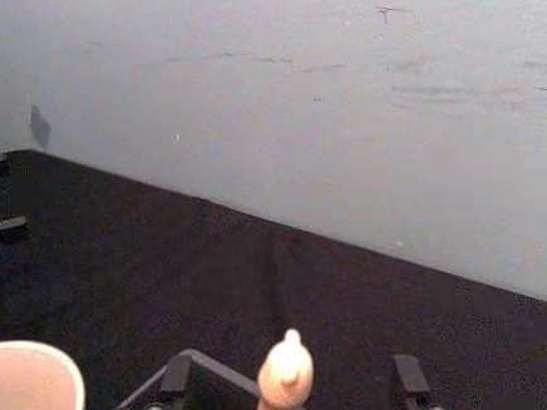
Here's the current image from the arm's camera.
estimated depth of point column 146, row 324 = 42 centimeters
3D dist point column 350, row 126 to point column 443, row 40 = 11 centimeters
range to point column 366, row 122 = 43 centimeters
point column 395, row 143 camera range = 43 centimeters
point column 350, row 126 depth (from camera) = 45 centimeters
